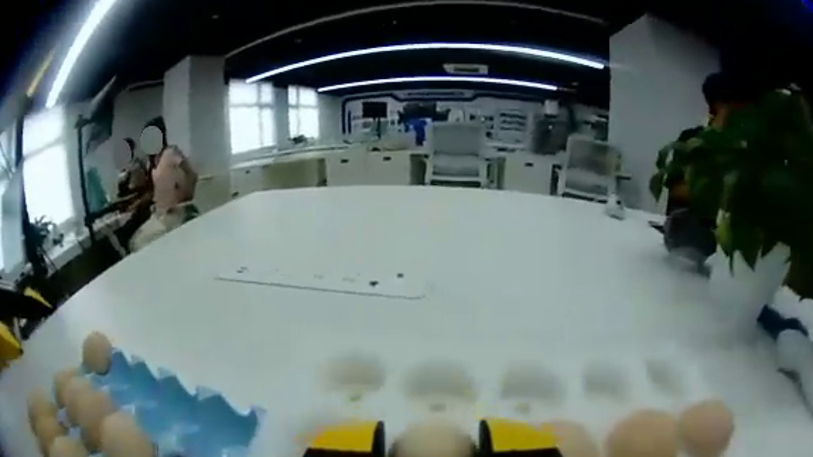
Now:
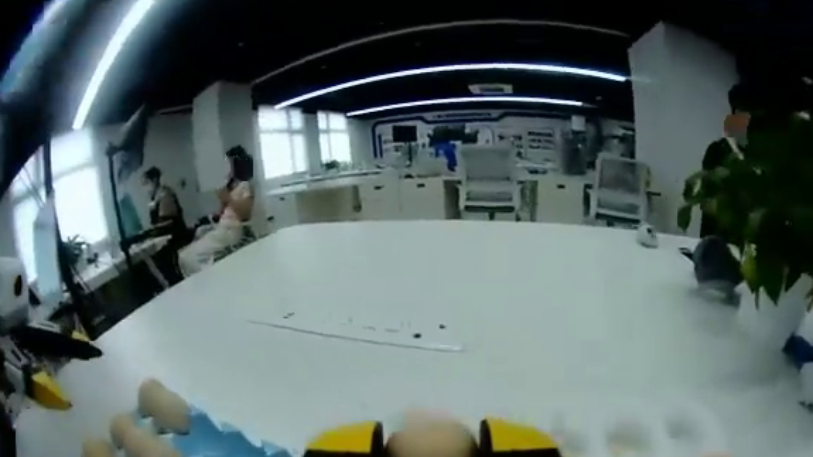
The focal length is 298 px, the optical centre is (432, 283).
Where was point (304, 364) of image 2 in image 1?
[259, 315]
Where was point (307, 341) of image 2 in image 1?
[264, 293]
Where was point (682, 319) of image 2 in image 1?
[655, 282]
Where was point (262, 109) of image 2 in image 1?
[233, 83]
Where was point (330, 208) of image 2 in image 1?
[296, 181]
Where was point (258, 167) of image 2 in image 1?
[225, 141]
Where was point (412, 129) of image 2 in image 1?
[382, 106]
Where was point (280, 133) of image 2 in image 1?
[250, 108]
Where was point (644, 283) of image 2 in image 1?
[614, 248]
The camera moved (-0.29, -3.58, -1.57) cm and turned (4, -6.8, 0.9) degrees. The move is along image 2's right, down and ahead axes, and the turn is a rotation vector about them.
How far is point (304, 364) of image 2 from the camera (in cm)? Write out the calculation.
Same point in image 1: (259, 315)
Lens distortion: too large to triangulate
Depth by eye ≈ 30.6 cm
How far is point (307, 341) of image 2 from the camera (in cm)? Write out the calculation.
Same point in image 1: (264, 293)
Lens distortion: too large to triangulate
Depth by eye ≈ 34.6 cm
